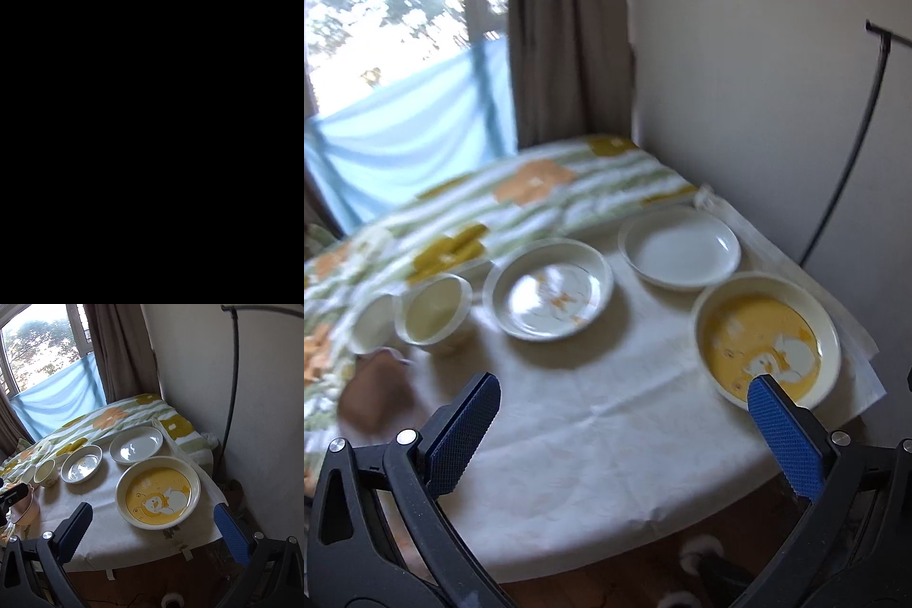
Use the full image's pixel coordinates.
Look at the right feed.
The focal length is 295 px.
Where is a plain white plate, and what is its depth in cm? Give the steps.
Location: (680, 248)
Edges: (618, 233), (739, 263)
Size in pixels = sqrt((739 - 618)^2 + (263 - 233)^2) = 125 px
True size: about 19.9 cm
Distance from the camera = focal length * true size / size in pixels = 295 * 19.9 / 125 = 47.0 cm
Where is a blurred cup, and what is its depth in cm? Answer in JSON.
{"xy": [435, 307], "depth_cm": 36.2}
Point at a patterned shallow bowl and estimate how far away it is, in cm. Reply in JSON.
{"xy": [549, 288], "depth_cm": 41.9}
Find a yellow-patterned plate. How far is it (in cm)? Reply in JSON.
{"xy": [766, 341], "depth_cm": 34.4}
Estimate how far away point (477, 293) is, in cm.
41.1
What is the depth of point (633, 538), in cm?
21.6
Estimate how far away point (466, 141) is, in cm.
117.1
